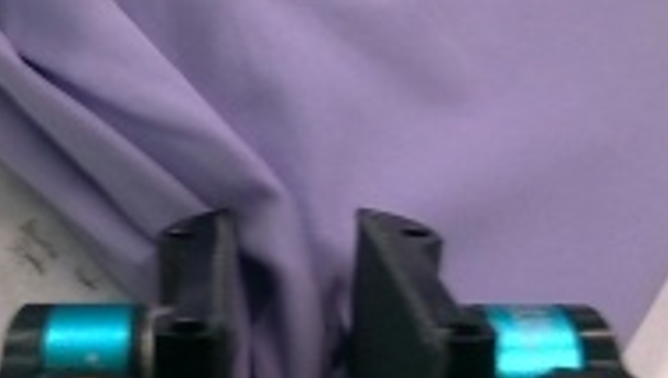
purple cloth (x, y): 397,61
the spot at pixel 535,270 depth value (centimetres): 11.3
